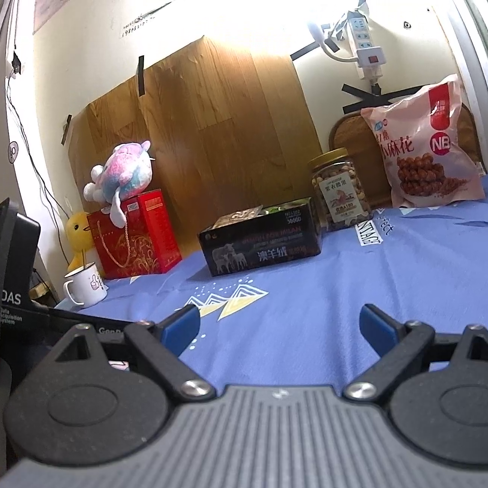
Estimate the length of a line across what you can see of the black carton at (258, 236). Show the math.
Actual span ≈ 21.1 cm
Edges: (202, 249), (319, 224)
Apparent span = sqrt((319 - 202)^2 + (249 - 224)^2) = 120 px
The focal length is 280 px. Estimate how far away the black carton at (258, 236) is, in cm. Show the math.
Distance = focal length * actual span / apparent span = 280 * 21.1 / 120 = 49.2 cm
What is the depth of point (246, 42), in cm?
54.9
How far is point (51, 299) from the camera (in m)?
0.685
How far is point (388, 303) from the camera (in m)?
0.256
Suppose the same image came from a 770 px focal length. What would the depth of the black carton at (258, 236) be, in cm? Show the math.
Distance = focal length * actual span / apparent span = 770 * 21.1 / 120 = 135.4 cm
